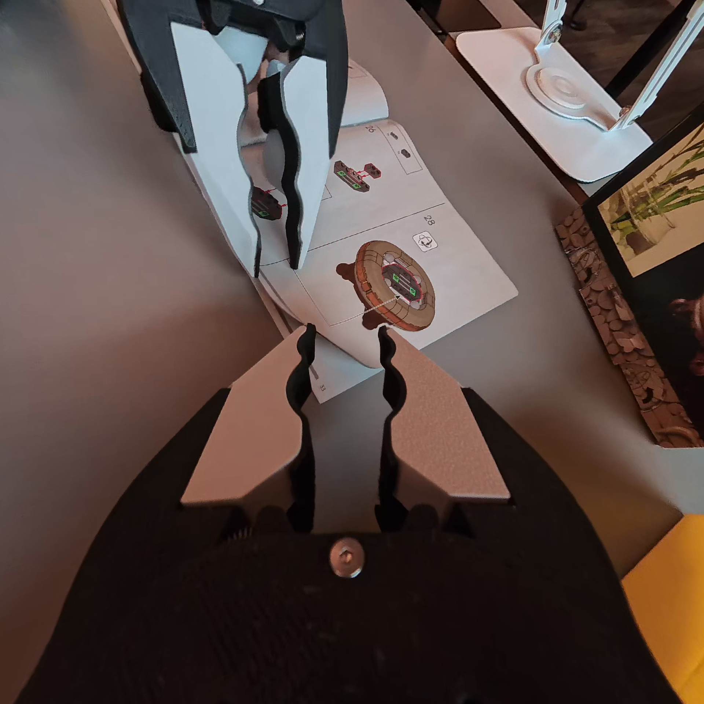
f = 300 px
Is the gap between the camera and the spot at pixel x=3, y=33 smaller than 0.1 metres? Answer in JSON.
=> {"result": false}
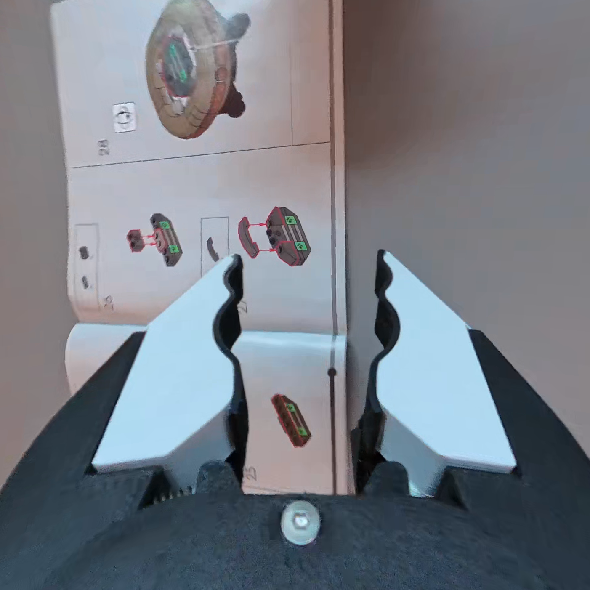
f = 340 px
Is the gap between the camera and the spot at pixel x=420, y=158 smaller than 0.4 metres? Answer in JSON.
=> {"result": true}
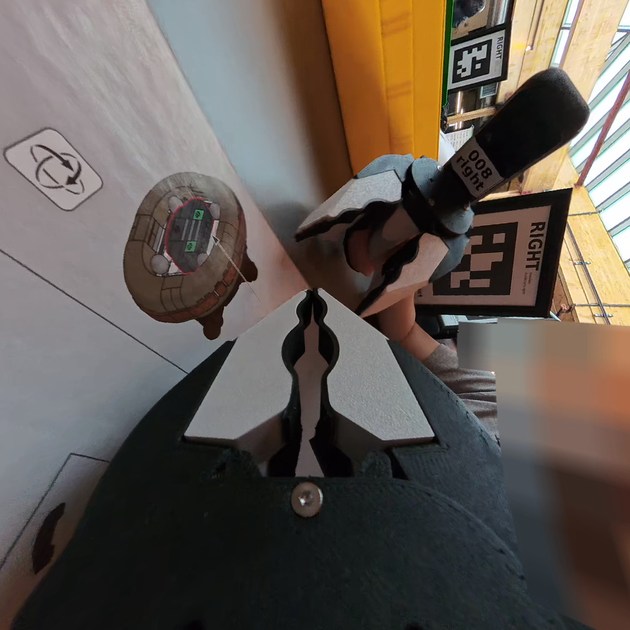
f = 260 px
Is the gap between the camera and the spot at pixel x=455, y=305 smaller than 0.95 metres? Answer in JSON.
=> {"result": true}
